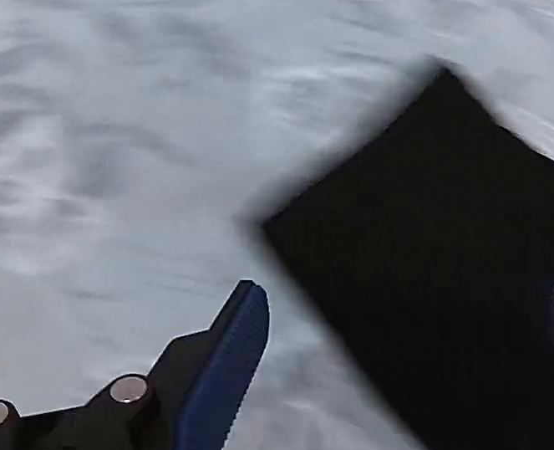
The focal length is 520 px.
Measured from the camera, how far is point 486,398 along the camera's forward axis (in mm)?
226

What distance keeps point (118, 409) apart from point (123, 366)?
13.4cm

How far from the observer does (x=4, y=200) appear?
217 mm

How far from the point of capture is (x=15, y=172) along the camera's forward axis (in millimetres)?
223

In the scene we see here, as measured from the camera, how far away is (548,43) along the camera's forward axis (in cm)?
38.6

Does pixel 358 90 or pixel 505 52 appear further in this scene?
pixel 505 52

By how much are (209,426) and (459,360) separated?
178mm

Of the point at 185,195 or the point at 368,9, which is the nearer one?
the point at 185,195

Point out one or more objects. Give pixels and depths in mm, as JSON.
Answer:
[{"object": "black pants", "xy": [461, 258], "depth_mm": 255}, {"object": "pale blue patterned bedspread", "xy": [77, 23], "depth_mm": 263}]

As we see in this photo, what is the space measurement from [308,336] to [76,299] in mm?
104

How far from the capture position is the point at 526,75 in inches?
13.97

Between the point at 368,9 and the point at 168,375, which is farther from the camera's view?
the point at 368,9

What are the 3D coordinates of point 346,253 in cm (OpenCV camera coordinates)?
(3.3, 1.4, 24.8)

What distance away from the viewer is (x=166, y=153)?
249 millimetres

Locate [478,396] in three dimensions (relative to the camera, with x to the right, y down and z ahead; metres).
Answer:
(0.092, 0.086, 0.226)

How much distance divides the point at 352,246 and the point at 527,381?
114 millimetres

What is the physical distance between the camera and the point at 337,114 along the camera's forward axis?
0.29m

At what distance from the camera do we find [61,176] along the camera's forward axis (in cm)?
22.9
